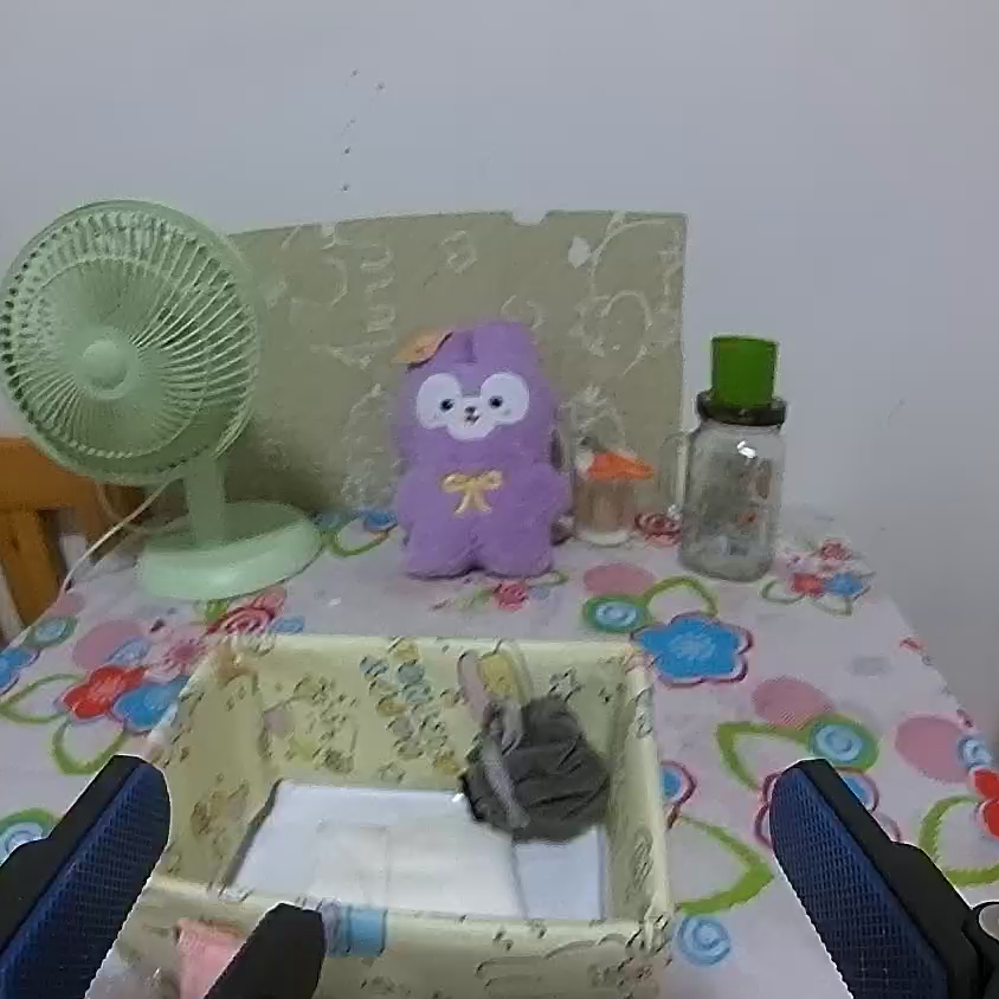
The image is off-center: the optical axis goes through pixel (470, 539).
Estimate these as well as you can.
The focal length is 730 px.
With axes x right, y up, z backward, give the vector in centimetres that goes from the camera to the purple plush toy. (1.2, 5.2, -56.7)
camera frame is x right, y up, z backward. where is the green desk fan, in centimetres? (-23.1, 16.8, -43.8)
